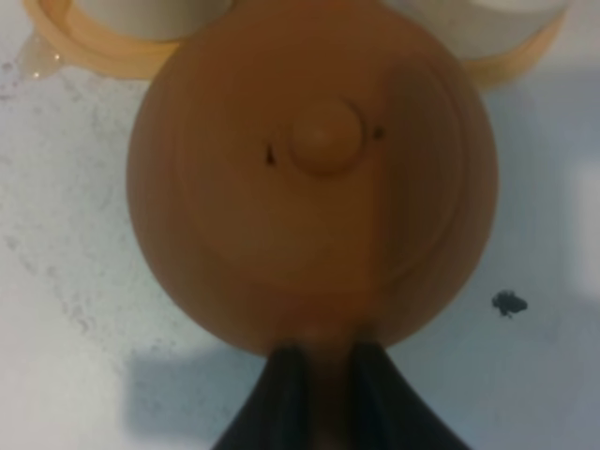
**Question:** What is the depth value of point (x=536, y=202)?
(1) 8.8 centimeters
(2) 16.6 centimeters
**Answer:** (2)

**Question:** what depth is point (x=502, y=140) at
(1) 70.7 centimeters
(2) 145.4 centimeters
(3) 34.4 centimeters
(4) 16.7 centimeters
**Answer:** (4)

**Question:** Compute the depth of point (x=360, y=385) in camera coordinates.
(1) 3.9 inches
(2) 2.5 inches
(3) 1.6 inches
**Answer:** (1)

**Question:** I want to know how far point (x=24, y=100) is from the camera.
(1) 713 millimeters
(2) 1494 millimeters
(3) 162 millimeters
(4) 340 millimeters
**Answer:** (3)

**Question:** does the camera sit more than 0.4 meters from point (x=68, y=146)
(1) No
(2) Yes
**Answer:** (1)

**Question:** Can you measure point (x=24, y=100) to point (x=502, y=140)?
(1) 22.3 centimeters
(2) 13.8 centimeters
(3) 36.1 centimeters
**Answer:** (2)

